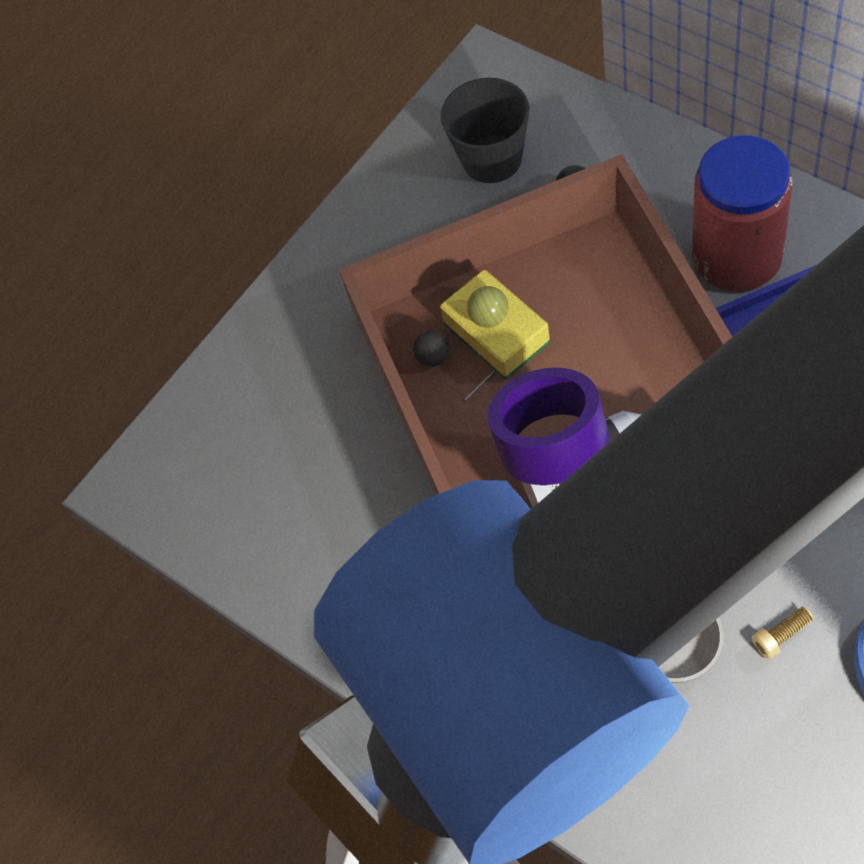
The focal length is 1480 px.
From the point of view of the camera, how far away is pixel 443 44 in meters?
2.53

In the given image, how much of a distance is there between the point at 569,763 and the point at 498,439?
0.73 meters

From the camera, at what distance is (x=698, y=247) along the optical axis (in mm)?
1423

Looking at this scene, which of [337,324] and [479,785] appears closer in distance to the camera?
[479,785]

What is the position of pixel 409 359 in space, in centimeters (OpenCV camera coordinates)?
(-2.3, -7.1, 146.0)

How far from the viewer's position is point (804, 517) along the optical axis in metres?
0.57

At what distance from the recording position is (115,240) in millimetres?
2426

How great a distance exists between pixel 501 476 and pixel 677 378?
0.19 metres

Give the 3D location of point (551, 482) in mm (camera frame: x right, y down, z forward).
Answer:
(104, 44, 1290)

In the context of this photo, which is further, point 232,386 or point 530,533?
point 232,386

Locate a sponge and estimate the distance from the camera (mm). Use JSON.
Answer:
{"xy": [501, 339], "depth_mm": 1411}

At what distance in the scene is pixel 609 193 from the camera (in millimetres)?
1480

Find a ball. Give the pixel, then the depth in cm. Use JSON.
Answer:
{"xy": [487, 307], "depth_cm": 138.7}

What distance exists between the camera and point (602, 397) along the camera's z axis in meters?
1.41

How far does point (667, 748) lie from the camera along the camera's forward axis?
1250 mm

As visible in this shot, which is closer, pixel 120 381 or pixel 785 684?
pixel 785 684

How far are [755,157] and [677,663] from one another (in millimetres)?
463

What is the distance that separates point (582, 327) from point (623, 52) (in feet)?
2.21

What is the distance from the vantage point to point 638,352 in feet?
4.69
